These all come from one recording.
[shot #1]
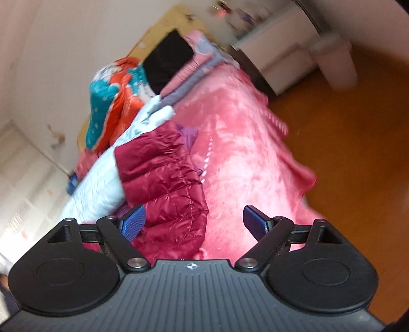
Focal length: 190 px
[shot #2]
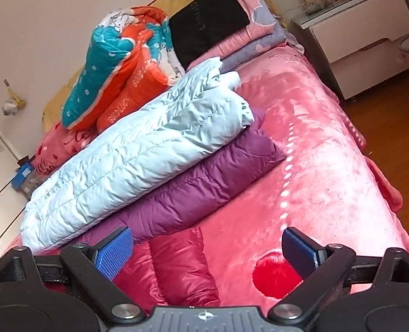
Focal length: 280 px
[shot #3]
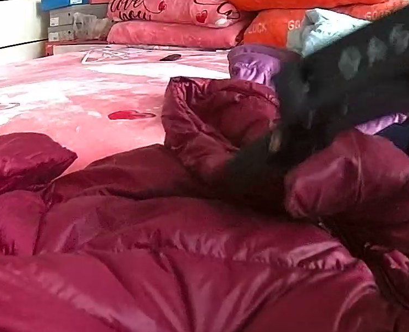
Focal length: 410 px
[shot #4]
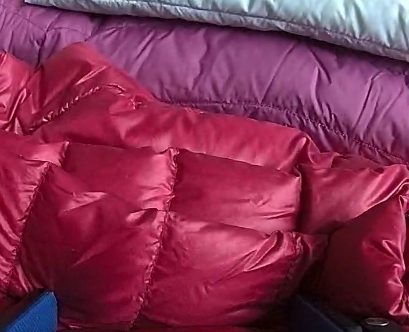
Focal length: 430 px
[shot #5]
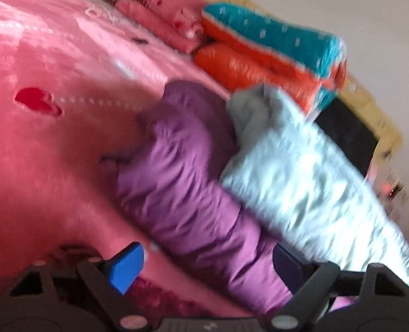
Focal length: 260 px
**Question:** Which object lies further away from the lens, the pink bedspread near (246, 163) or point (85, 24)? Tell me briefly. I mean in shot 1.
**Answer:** Point (85, 24) is further away.

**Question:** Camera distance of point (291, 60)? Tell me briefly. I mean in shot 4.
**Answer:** 240mm.

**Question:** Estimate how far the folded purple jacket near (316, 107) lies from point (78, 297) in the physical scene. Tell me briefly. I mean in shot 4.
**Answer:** My estimate is 164mm.

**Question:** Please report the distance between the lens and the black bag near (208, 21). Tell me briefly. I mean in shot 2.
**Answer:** Looks like 1114mm.

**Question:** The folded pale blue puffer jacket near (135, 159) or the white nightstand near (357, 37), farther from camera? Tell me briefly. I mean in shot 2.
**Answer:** The white nightstand is more distant.

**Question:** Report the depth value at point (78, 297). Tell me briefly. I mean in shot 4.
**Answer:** That's 130mm.

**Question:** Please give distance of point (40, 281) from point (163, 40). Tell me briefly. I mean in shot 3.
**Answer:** approx 1500mm

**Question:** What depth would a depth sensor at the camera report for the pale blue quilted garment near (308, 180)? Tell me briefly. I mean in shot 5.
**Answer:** The camera is 186mm from the pale blue quilted garment near (308, 180).

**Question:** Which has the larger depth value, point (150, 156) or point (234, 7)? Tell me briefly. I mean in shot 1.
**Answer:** Probably point (234, 7).

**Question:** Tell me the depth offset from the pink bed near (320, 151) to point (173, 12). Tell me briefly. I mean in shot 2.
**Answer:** Around 1041mm deeper.

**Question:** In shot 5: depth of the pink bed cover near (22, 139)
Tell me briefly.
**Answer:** About 167mm from the camera.

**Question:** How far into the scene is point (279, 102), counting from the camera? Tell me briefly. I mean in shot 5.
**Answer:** Maybe 226mm.

